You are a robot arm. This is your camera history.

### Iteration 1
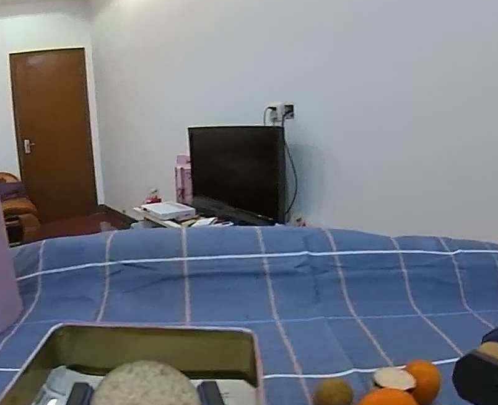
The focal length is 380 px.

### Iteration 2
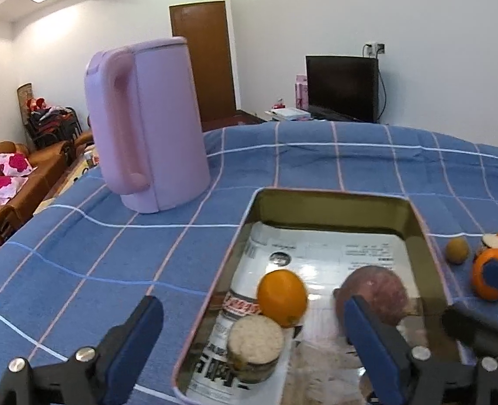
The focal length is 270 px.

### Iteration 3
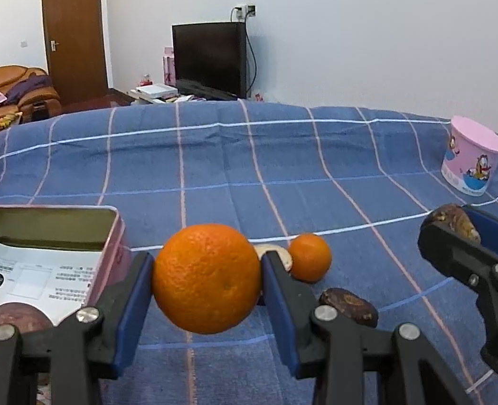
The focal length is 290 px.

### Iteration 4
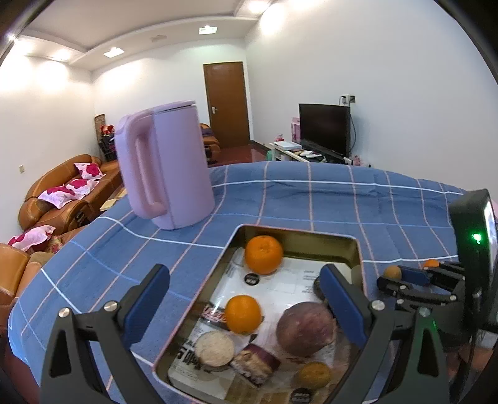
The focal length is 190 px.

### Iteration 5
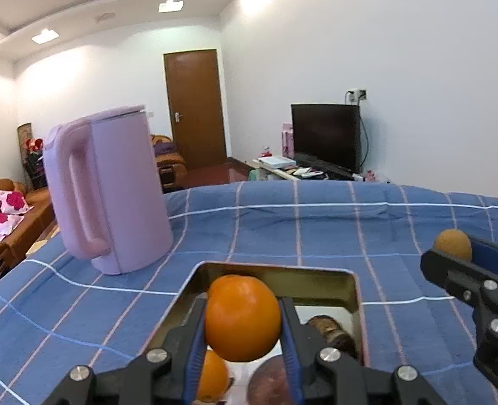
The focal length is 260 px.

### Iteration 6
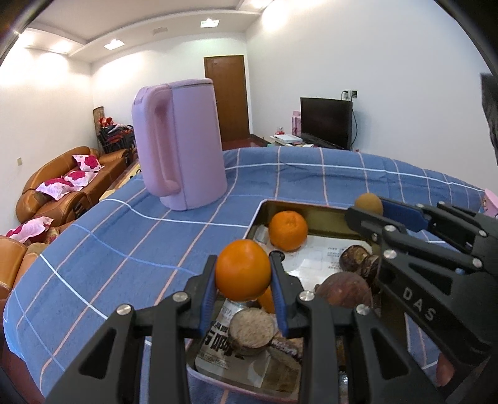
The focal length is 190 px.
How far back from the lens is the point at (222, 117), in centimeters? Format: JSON {"answer_cm": 383.5}
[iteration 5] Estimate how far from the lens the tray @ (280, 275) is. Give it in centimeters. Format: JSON {"answer_cm": 23.1}
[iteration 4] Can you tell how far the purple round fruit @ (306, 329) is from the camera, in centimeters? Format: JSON {"answer_cm": 11.7}
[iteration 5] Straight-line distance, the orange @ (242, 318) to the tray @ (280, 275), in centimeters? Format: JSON {"answer_cm": 14.3}
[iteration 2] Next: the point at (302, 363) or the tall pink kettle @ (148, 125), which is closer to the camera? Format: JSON {"answer": "point at (302, 363)"}
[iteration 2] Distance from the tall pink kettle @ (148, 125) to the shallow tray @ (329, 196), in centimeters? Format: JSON {"answer_cm": 21.0}
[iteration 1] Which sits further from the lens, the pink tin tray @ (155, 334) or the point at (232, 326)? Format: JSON {"answer": "point at (232, 326)"}
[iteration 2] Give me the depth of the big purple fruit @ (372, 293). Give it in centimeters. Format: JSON {"answer_cm": 13.6}
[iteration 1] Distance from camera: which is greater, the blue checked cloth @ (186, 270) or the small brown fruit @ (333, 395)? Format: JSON {"answer": "blue checked cloth"}
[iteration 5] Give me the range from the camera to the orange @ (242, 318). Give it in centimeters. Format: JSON {"answer_cm": 9.3}
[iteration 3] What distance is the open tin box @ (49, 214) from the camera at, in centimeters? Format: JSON {"answer_cm": 18.8}
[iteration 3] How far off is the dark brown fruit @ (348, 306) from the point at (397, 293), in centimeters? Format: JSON {"answer_cm": 6.6}
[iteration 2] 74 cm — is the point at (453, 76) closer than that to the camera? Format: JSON {"answer": false}
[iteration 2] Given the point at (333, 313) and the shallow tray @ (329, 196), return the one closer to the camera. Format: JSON {"answer": "point at (333, 313)"}
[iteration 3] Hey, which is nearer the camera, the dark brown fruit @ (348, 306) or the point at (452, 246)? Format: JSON {"answer": "point at (452, 246)"}
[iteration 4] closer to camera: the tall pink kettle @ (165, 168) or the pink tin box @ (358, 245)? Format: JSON {"answer": "pink tin box"}
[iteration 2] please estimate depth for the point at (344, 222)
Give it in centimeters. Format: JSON {"answer_cm": 25.2}
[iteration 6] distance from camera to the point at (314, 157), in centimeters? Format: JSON {"answer_cm": 35.3}
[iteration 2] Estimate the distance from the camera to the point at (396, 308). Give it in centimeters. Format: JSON {"answer_cm": 13.1}
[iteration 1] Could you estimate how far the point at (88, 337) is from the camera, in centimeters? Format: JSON {"answer_cm": 24.6}
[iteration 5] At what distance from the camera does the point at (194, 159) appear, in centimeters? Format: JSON {"answer_cm": 430.6}
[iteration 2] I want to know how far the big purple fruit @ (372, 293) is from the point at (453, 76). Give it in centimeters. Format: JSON {"answer_cm": 144.7}
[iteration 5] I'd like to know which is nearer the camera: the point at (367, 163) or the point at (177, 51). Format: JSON {"answer": "point at (367, 163)"}
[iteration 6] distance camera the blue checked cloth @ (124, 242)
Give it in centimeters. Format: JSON {"answer_cm": 24.1}
